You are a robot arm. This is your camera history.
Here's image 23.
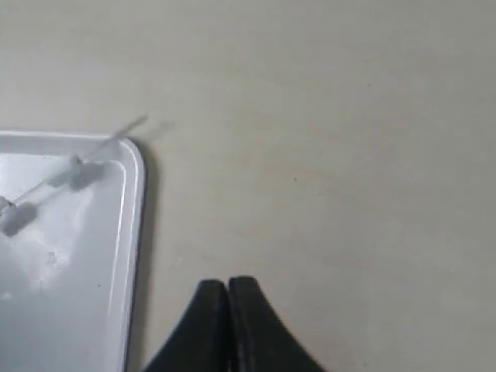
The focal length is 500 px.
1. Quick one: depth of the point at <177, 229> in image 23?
Estimated at 0.345 m.
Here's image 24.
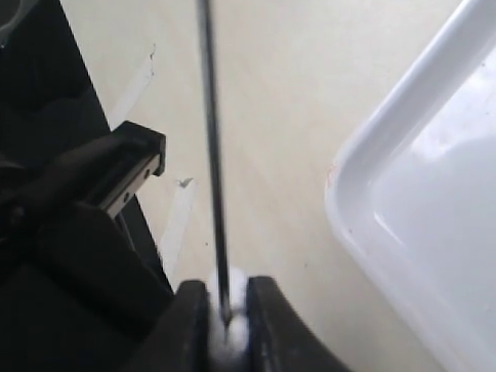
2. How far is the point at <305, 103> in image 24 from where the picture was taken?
About 0.262 m.
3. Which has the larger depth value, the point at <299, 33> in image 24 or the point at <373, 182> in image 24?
The point at <299, 33> in image 24 is more distant.
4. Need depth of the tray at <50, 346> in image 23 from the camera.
It's about 0.352 m away.
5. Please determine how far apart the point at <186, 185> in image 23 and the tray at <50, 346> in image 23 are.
Somewhere around 0.149 m.
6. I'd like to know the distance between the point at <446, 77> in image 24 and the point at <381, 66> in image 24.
approx 0.033 m
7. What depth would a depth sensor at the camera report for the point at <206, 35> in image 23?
The depth is 0.362 m.
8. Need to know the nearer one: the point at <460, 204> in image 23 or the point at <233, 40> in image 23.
The point at <460, 204> in image 23 is the nearer one.
